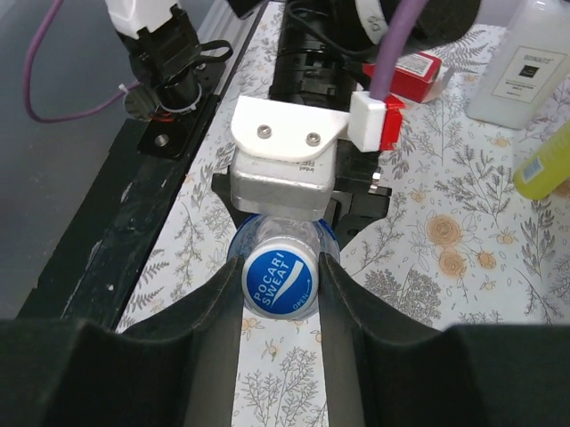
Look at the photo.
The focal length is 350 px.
Question: Starting at the camera, which would the arm touch after the shorter straight move, the yellow bottle at [545, 171] or the blue cap at [280, 276]? Answer in JSON.
Answer: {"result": "the blue cap"}

Question: Reading the image from right to left, which do you come to first, the blue cap at [280, 276] or the yellow bottle at [545, 171]? Answer in JSON.
Answer: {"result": "the yellow bottle"}

Question: Reading across the image the way English is read, which one comes earlier, the yellow bottle at [545, 171] or the blue cap at [280, 276]? Answer in JSON.
Answer: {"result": "the blue cap"}

